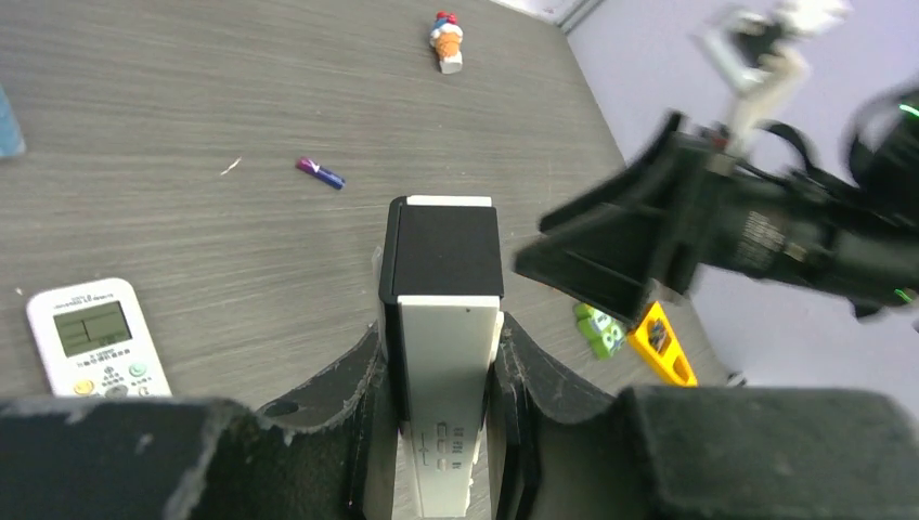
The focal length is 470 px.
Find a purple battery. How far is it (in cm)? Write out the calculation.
Position in the image: (308, 165)
Edges: (298, 160), (343, 185)
Size in pixels = √((343 − 298)² + (185 − 160)²) = 51 px
Actual size ≈ 4.4 cm
Depth = focal length × actual size ÷ size in pixels = 470 × 4.4 ÷ 51 = 40.5 cm
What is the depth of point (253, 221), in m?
0.367
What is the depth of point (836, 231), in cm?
23.3
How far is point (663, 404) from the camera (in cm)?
3.5
